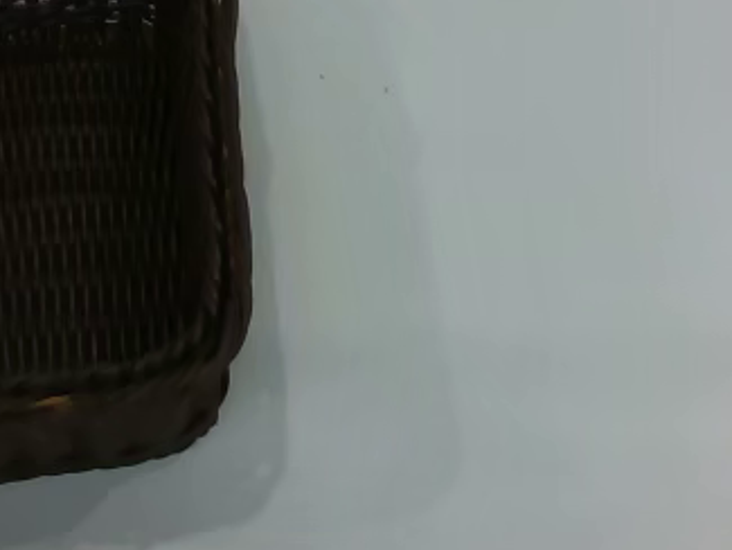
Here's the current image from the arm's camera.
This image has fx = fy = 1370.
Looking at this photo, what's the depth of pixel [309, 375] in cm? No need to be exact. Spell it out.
fifty-four centimetres
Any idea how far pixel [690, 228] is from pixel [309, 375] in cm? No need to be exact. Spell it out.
seventeen centimetres
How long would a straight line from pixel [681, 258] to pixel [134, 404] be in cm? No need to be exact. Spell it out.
twenty-four centimetres
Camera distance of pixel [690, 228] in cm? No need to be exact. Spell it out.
fifty-nine centimetres
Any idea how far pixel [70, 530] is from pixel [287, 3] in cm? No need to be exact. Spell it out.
twenty-eight centimetres
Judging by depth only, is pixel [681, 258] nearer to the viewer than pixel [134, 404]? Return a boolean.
false
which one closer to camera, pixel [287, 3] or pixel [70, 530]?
pixel [70, 530]
